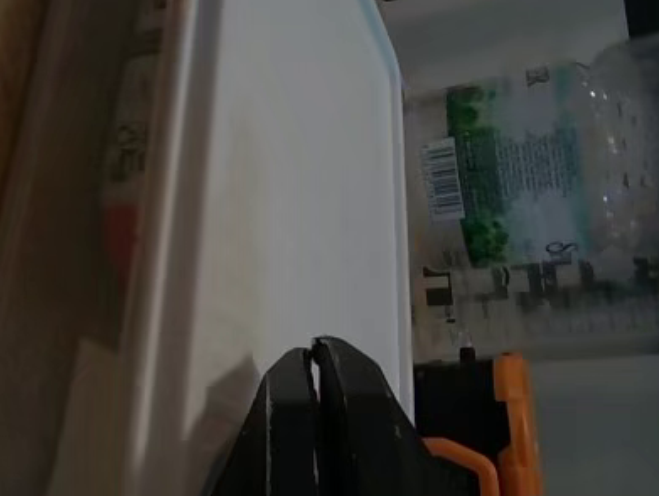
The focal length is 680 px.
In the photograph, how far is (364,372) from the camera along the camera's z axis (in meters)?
0.093

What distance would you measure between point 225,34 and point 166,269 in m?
0.044

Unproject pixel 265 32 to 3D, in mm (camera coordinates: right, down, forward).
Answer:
(-12, -41, 131)

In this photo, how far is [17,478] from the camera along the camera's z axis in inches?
3.41

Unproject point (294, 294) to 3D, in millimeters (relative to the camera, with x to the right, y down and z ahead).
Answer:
(-7, 9, 131)

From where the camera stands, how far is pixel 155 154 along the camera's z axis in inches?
3.83

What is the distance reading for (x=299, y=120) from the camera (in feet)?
0.478

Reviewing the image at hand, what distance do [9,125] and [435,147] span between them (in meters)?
0.206

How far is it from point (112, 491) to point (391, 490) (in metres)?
0.033

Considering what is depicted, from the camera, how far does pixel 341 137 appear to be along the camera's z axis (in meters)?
0.180

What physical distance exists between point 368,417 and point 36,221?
0.060 m

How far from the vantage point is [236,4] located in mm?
118

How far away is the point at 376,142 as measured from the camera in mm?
214

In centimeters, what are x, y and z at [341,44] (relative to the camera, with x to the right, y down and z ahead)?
(0.3, -5.7, 19.3)

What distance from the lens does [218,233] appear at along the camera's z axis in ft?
0.330

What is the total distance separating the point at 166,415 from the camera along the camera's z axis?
0.082 m
